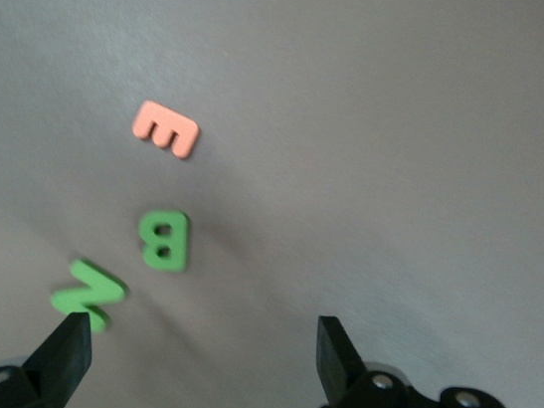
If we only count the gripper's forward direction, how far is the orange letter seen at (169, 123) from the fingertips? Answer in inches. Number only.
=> 1.9
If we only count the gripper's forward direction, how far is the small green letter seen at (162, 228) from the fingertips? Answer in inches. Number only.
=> 2.0
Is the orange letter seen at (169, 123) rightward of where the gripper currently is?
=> No.
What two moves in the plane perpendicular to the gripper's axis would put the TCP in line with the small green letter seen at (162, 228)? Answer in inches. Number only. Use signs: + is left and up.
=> [+1.0, +1.4]
